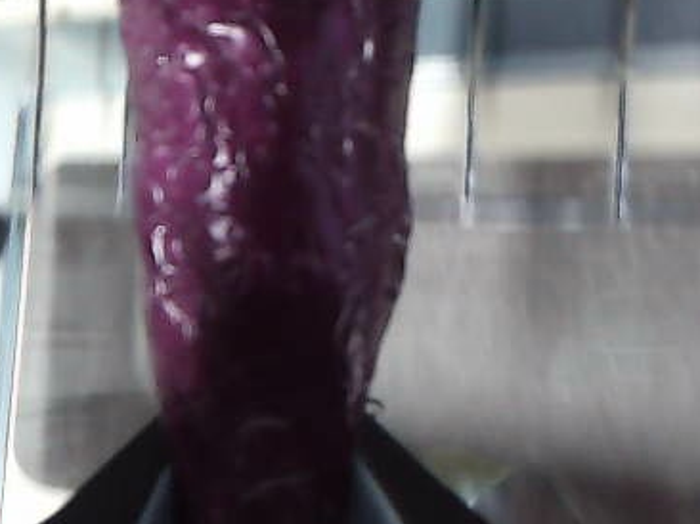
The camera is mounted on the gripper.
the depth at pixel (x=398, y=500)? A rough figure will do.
About 4 inches.
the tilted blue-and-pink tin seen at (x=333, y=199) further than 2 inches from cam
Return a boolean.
Not in this picture.
